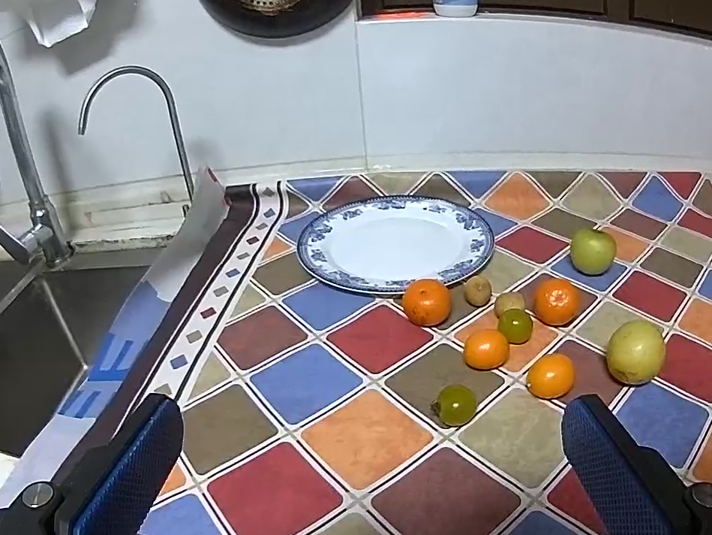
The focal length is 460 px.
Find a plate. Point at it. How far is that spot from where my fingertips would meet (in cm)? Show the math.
Where the fingertips would meet: pixel (370, 386), depth ≈ 13.1 cm
Plate: pixel (375, 246), depth ≈ 52.1 cm
Forward = object depth - fingertip depth = 52.1 - 13.1 = 39.0 cm
Right of the fingertips ≈ 0.5 cm
Down from the fingertips ≈ -5.8 cm
Distance = sqrt(forward^2 + right^2 + down^2) = sqrt(39.0^2 + 0.5^2 + (-5.8)^2) = 39.4 cm
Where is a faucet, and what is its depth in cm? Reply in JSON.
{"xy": [129, 69], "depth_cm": 42.8}
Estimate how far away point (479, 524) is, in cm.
23.4
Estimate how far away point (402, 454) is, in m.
0.285
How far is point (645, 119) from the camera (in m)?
0.563
